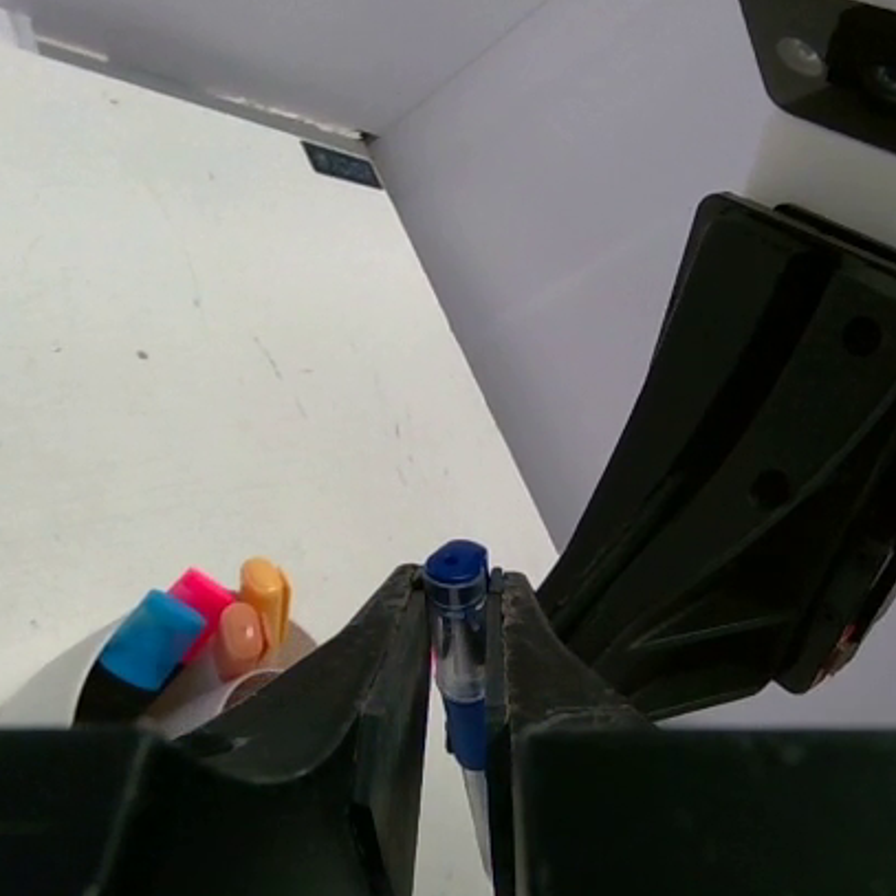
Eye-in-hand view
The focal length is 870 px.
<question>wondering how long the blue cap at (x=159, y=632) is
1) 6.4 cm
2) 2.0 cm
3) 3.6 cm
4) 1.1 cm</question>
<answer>3</answer>
